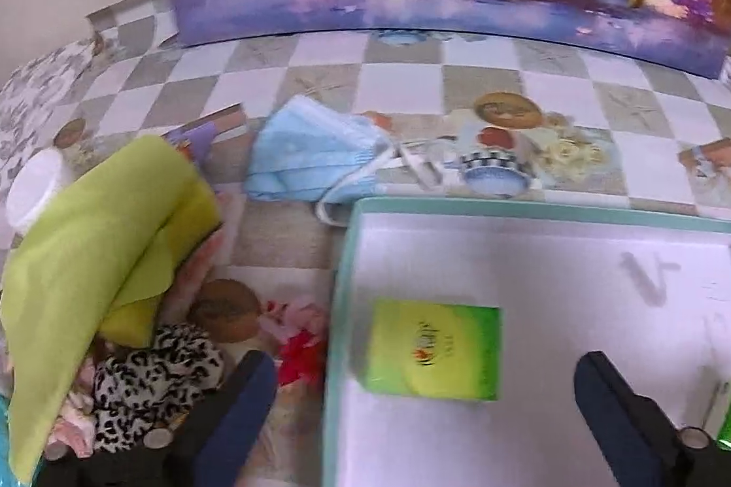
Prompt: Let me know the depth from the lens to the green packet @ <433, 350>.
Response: Approximately 18.1 cm.

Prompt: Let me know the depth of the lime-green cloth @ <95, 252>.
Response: Approximately 13.9 cm.

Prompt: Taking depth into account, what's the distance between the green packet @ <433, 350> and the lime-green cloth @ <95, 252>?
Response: Approximately 16.6 cm.

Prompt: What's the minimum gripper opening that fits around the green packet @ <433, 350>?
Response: Approximately 6.1 cm.

